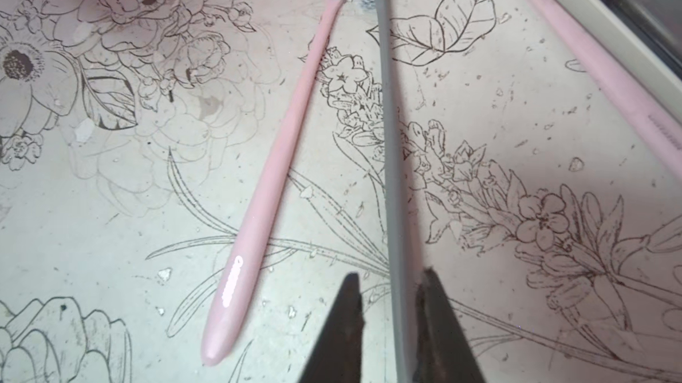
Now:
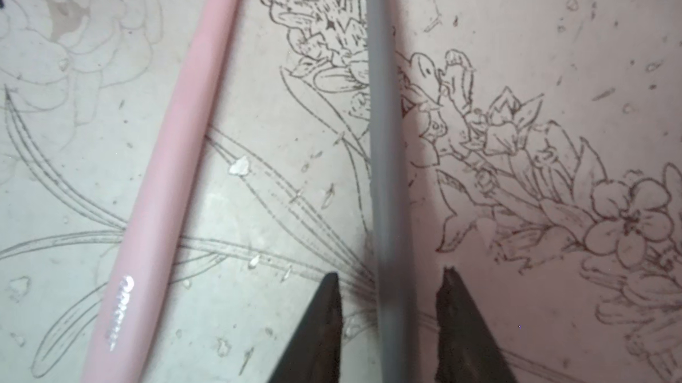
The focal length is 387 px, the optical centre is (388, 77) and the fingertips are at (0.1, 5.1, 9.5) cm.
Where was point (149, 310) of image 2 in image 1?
[247, 287]
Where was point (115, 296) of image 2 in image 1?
[227, 278]
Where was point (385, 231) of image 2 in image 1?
[394, 228]
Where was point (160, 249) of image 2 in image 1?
[256, 247]
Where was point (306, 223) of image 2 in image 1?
[346, 227]
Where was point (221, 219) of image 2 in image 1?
[294, 226]
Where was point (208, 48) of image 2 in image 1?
[292, 123]
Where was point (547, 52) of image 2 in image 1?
[487, 120]
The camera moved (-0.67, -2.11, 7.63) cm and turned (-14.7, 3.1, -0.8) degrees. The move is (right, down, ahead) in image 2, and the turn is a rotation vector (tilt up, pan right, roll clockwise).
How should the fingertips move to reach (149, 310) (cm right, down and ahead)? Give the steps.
Same point in image 1: (247, 287)
Lens distortion: small
Corrected for the turn = (247, 287) rotated by (14.7, -3.1, 0.8) degrees = (236, 173)
Parallax in y = 173 − 310 = -137 px
Pixels from centre = 173 − 77 = 96 px
Depth = (focal length × move down − pixels from centre × move ahead) / parallax = (387 × (-2.11) − 96 × 7.63) / (-137) = (-816.57 − 732.48) / (-137) = -1549.05 / (-137) = 11.3 cm
Right of the camera ≈ -7.0 cm
Down from the camera ≈ 6.4 cm
From the fingertips = (right, down, depth) − fingertips = (-7.0, 6.4, 11.3) − (0.1, 5.1, 9.5) = (-7.1, 1.3, 1.8) cm
Between the fingers? no
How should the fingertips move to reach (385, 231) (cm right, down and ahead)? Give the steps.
Same point in image 1: (394, 228)
Lens distortion: small
Corrected for the turn = (394, 228) rotated by (14.7, -3.1, 0.8) degrees = (372, 122)
Parallax in y = 122 − 231 = -109 px
Pixels from centre = 122 − 77 = 45 px
Depth = (focal length × move down − pixels from centre × move ahead) / parallax = (387 × (-2.11) − 45 × 7.63) / (-109) = (-816.57 − 343.35) / (-109) = -1159.92 / (-109) = 10.6 cm
Right of the camera ≈ -0.1 cm
Down from the camera ≈ 4.0 cm
From the fingertips = (right, down, depth) − fingertips = (-0.1, 4.0, 10.6) − (0.1, 5.1, 9.5) = (-0.2, -1.1, 1.1) cm
Between the fingers? maybe
